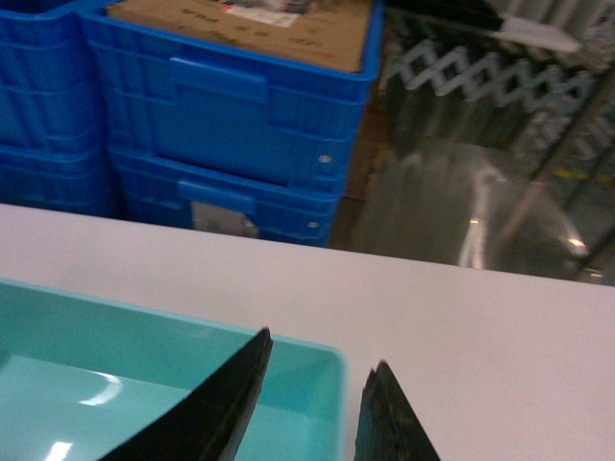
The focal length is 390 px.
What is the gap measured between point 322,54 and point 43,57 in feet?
0.926

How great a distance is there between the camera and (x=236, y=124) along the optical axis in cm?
43.5

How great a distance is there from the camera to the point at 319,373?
24.6 cm

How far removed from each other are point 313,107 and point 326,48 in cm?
7.5

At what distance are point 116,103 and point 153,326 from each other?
0.303 metres

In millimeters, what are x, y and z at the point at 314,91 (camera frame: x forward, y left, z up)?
(417, -1, 160)

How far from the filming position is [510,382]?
0.362 m

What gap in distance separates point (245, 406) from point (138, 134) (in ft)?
1.515

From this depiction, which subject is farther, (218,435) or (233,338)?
(233,338)

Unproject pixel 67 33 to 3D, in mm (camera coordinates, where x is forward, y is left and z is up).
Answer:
(381, 245, 205)

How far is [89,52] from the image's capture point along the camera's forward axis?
1.341 ft

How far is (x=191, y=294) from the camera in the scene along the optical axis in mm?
399

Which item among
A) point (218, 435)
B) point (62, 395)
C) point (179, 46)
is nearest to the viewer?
point (218, 435)

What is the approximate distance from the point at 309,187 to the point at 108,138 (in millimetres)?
260

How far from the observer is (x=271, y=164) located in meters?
0.471

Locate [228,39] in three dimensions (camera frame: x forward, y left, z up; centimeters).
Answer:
(42.1, 9.4, 21.9)

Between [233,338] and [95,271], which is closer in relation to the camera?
[233,338]

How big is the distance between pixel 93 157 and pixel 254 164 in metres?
0.196

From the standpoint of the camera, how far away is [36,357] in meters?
0.315

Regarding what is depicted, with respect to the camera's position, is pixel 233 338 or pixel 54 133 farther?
pixel 54 133

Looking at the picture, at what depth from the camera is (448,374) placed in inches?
14.41

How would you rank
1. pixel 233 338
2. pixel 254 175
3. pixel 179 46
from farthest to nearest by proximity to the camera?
pixel 254 175, pixel 179 46, pixel 233 338

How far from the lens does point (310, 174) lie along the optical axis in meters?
0.479
